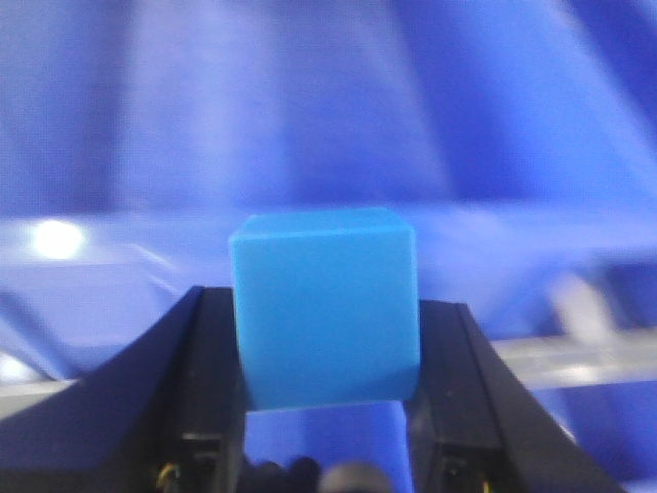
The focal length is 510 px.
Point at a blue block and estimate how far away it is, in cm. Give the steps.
Location: (324, 279)
Edge pixels: (320, 212), (334, 403)
Size in pixels = √((334 − 320)² + (403 − 212)²) = 192 px
Real size ≈ 3.8 cm
Depth = focal length × real size ÷ size in pixels = 510 × 3.8 ÷ 192 = 10.1 cm
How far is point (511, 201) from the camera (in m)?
0.348
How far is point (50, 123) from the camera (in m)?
0.360
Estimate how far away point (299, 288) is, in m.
0.094
